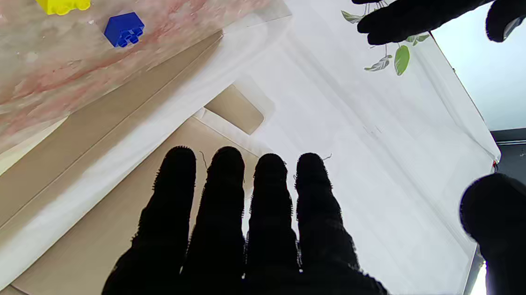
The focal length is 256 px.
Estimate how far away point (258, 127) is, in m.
0.616
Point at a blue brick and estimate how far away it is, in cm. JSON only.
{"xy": [123, 29], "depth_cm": 28.8}
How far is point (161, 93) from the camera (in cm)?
52.3
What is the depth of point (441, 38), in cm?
116.4
